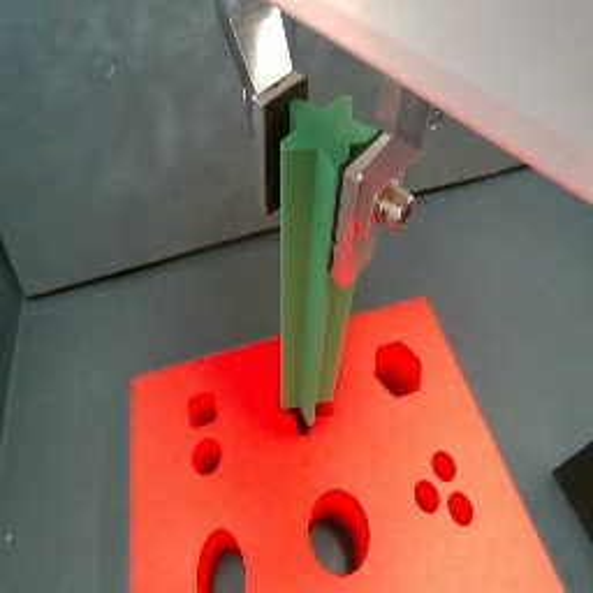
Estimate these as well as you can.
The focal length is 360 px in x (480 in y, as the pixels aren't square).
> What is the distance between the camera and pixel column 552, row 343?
Maybe 33.2 cm.
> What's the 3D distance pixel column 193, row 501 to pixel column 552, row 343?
Somewhere around 32.8 cm.
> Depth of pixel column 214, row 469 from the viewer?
25.2 cm or so.
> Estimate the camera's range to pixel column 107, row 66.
I'd estimate 33.2 cm.
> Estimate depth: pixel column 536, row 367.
32.0 cm, roughly.
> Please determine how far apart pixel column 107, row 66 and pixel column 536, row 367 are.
That's roughly 44.0 cm.
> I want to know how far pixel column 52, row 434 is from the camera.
Maybe 28.5 cm.
